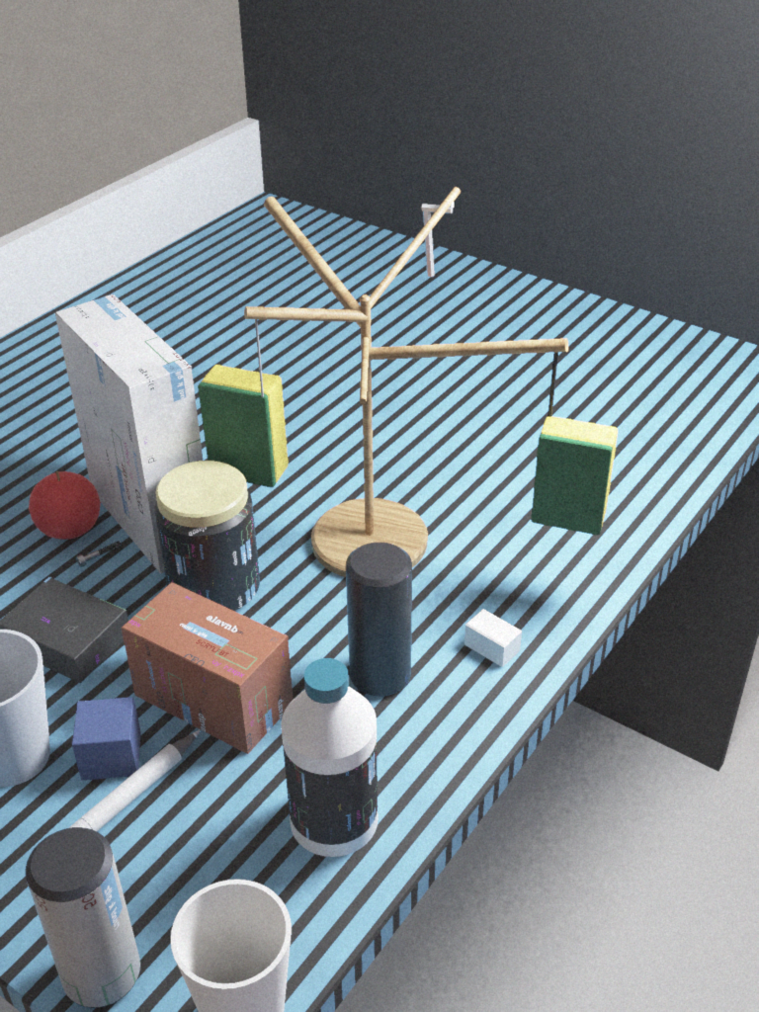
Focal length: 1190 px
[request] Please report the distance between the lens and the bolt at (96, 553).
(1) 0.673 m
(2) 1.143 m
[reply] (2) 1.143 m
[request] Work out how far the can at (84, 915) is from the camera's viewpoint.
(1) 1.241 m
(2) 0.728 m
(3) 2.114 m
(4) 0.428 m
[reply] (2) 0.728 m
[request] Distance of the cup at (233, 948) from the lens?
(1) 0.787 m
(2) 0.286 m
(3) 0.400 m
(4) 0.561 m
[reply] (1) 0.787 m
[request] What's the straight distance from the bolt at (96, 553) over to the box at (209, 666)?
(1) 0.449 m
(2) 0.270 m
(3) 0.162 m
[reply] (2) 0.270 m
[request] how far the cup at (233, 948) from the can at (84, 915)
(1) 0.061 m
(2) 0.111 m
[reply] (2) 0.111 m
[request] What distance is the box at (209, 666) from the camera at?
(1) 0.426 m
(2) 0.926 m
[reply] (2) 0.926 m
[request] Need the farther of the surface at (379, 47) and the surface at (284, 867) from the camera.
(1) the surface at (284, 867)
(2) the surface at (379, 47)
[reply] (2) the surface at (379, 47)
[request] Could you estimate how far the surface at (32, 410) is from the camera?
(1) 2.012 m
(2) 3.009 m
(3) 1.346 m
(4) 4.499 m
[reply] (3) 1.346 m
